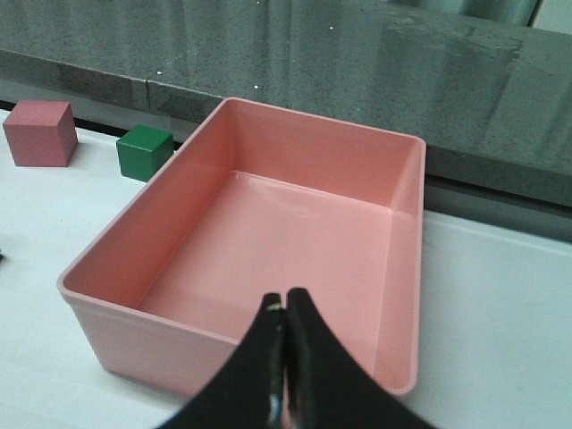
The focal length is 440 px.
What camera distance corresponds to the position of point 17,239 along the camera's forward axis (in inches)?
18.02

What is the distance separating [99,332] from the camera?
31.4 centimetres

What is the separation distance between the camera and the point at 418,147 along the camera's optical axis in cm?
49.5

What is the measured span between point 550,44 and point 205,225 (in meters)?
0.83

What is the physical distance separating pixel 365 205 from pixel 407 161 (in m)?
0.08

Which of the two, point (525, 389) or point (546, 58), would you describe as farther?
point (546, 58)

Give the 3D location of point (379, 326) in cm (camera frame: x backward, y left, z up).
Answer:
(-41.2, -9.0, -11.4)

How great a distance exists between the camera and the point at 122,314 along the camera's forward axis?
0.28m

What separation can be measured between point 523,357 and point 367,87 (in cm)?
39.1

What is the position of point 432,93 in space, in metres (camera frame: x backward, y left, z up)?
(-0.633, -0.213, 0.158)

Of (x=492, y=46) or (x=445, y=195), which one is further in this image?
(x=492, y=46)

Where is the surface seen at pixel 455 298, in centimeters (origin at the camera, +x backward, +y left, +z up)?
(-45.7, -17.8, -9.7)

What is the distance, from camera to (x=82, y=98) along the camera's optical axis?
0.60 meters

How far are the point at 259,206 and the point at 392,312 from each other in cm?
21.5

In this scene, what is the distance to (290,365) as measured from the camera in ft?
0.31

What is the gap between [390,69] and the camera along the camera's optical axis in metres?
0.69

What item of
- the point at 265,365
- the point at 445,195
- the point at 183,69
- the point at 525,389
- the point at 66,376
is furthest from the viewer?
the point at 183,69

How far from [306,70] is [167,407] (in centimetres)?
48.4

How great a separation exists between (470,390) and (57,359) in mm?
344

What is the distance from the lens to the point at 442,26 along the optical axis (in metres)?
0.91

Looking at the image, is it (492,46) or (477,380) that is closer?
(477,380)

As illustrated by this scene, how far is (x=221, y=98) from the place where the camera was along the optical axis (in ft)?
1.78

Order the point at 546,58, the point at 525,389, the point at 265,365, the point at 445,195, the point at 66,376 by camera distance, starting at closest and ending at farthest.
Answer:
the point at 265,365 → the point at 66,376 → the point at 525,389 → the point at 445,195 → the point at 546,58
